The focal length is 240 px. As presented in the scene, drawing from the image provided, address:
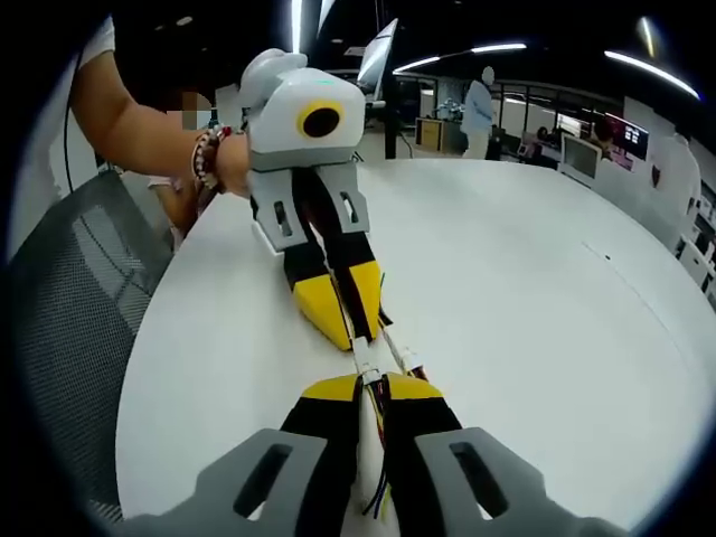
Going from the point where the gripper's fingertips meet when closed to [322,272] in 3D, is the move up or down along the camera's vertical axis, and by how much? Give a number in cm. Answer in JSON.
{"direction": "up", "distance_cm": 5.5}

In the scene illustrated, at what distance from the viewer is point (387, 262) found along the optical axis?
221 millimetres

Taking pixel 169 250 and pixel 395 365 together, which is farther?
pixel 169 250

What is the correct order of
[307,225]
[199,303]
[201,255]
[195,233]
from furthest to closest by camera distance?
[195,233]
[201,255]
[199,303]
[307,225]

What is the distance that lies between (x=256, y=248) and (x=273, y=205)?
0.423ft

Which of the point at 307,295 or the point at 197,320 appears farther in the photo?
the point at 197,320

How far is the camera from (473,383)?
124 mm

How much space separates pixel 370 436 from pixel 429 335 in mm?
79

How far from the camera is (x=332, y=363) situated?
0.464 feet

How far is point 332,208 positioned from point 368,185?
0.266 m

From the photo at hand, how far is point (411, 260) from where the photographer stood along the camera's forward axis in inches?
8.80

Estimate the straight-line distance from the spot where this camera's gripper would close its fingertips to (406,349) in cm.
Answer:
1.7

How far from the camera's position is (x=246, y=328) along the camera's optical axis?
0.162m

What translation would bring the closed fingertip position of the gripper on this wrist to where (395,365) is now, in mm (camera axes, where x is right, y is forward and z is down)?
(6, 10, 2)

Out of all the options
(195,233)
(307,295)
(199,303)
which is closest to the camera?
(307,295)

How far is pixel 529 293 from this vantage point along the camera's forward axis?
7.08 inches

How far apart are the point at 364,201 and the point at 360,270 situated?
54 mm

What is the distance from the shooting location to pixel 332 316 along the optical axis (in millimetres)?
135

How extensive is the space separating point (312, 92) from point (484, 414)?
0.679 feet

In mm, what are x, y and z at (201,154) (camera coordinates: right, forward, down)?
(-153, 160, -109)

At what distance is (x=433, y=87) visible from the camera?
170.86 inches

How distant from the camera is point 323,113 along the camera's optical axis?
0.113 meters

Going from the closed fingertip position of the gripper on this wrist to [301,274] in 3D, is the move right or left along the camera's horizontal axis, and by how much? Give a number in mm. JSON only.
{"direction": "left", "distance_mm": 49}

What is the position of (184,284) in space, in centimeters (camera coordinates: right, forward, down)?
(-20.1, 20.4, 1.4)

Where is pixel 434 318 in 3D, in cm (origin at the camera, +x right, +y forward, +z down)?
(5.0, 16.7, 3.4)

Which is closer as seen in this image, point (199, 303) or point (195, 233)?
point (199, 303)

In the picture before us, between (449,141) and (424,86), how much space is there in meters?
1.941
